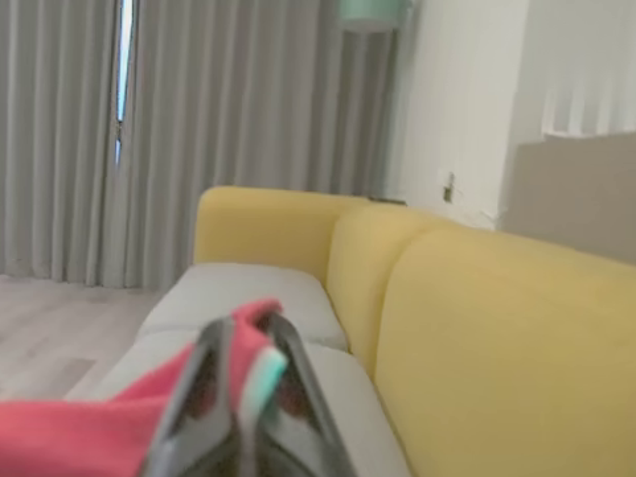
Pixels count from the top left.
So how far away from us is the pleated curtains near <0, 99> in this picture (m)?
around 3.525 metres
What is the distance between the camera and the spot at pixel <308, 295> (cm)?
around 222.1 centimetres
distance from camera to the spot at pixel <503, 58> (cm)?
around 193.0 centimetres
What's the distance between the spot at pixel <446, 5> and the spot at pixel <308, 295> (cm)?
around 129.8 centimetres
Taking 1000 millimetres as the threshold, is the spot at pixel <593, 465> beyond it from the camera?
no
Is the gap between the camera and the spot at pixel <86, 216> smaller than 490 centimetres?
yes
